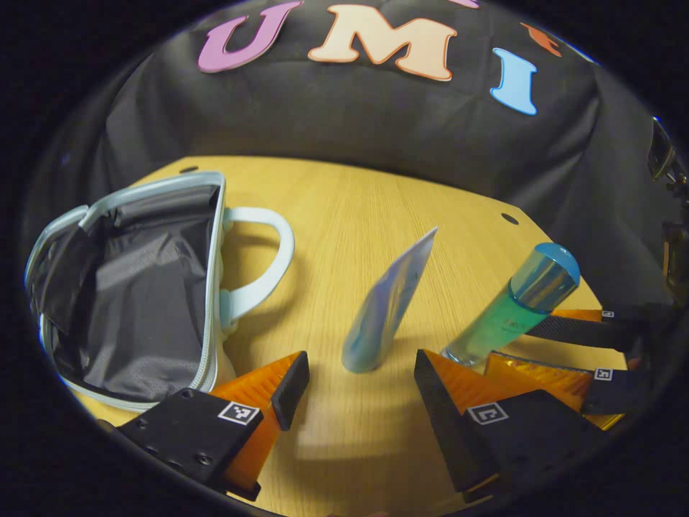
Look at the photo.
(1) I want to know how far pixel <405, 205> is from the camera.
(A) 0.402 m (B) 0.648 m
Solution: (A)
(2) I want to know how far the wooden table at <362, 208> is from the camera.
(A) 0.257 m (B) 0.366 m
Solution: (B)
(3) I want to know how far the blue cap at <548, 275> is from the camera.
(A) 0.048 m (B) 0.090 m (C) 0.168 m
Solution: (B)
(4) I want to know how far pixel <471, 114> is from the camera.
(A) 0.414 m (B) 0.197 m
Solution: (A)
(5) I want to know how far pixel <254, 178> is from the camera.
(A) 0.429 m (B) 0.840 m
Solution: (A)
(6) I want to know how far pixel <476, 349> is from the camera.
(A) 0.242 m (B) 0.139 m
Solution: (B)
